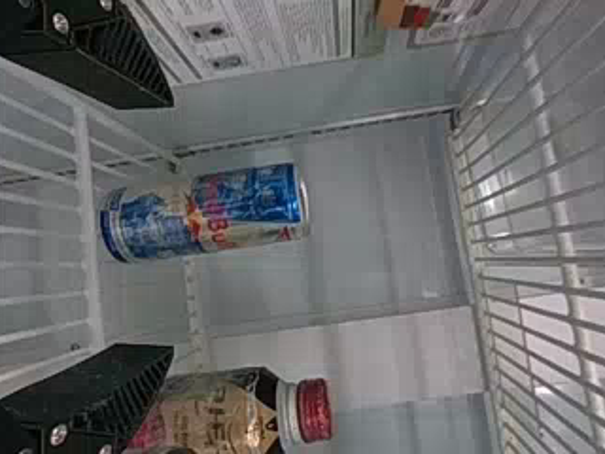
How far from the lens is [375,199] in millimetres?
422

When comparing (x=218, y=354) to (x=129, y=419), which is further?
(x=218, y=354)

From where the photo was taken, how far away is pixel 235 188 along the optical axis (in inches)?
10.32

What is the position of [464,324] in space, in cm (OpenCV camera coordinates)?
(15.6, 9.4, 38.7)

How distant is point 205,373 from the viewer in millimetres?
281

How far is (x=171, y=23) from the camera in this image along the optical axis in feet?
0.70

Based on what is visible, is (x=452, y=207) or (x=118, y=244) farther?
(x=452, y=207)

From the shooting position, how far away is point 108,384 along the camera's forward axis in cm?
13.8

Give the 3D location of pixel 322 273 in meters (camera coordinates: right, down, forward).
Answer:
(0.021, 0.048, 0.425)

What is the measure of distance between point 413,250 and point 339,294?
0.287 ft

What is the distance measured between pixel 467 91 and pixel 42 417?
353mm

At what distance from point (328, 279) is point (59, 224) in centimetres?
28.9

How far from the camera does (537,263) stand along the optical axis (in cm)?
25.8

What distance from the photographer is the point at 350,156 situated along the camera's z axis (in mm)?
424

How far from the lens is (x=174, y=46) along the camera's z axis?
0.769 ft

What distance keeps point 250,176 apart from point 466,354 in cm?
27.1

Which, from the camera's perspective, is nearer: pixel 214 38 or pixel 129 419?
pixel 129 419
